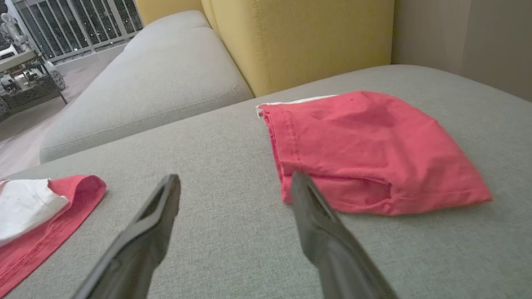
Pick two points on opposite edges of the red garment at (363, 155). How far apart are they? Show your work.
Physical span ≈ 14.9 cm
Opposite edges: (277, 167), (454, 143)
Span in the image = √((454 - 277)² + (167 - 143)²) = 179 px
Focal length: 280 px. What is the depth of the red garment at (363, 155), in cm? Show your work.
Depth = focal length × physical span / span in the image = 280 × 14.9 / 179 = 23.3 cm
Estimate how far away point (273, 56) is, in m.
0.585
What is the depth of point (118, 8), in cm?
354.2
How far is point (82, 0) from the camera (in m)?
3.436
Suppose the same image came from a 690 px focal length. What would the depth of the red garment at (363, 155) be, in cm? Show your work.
Depth = focal length × physical span / span in the image = 690 × 14.9 / 179 = 57.4 cm
